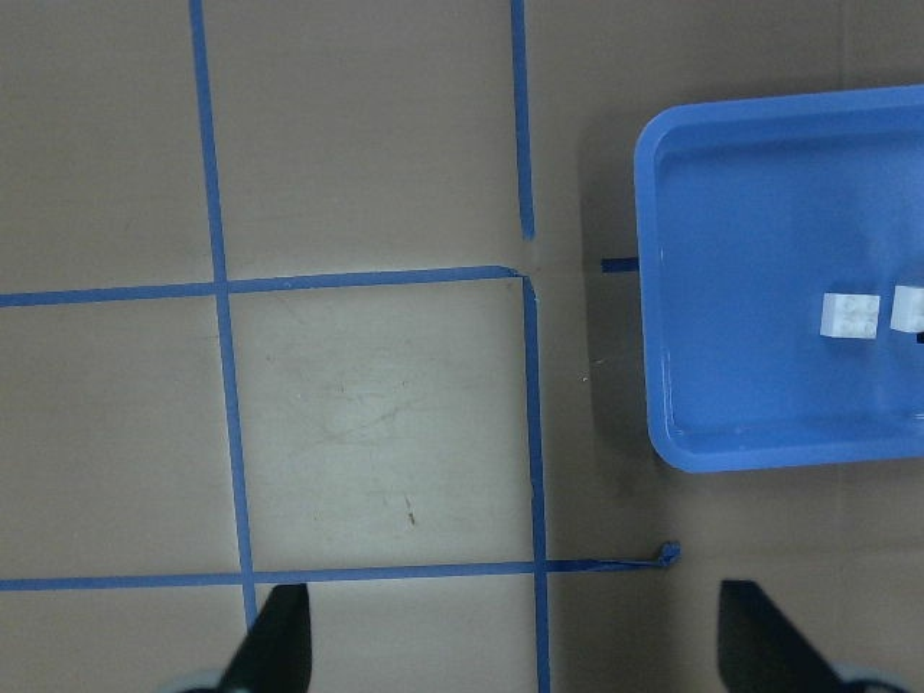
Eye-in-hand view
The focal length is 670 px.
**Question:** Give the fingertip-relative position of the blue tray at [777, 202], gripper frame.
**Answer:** Right 22.0cm, up 12.8cm, forward 36.4cm

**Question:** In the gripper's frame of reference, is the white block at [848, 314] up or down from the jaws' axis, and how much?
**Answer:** Up 4.5cm

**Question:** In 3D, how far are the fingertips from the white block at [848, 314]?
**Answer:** 43.7cm

